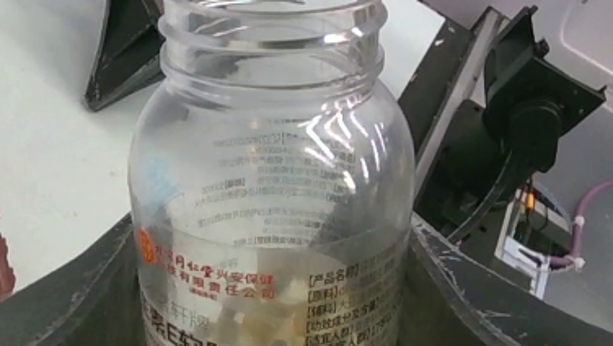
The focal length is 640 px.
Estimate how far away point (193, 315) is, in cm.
10.2
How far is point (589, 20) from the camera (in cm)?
39.8
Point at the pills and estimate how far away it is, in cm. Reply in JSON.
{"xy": [245, 299], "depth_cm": 9.7}
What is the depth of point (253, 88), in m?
0.094
